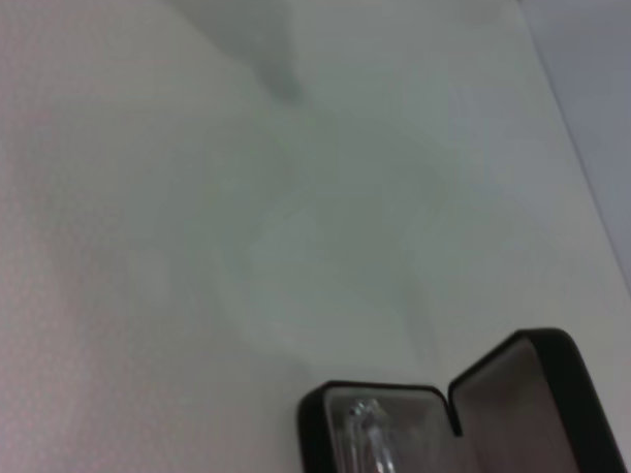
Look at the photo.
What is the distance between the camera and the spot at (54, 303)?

19.6 cm

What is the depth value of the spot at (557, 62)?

55.7 cm

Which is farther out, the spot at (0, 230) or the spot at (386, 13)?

The spot at (386, 13)

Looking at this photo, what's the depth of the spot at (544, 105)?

55.9 cm

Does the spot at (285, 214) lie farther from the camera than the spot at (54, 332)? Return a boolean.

True

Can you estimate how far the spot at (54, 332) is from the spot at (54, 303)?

0.9 cm

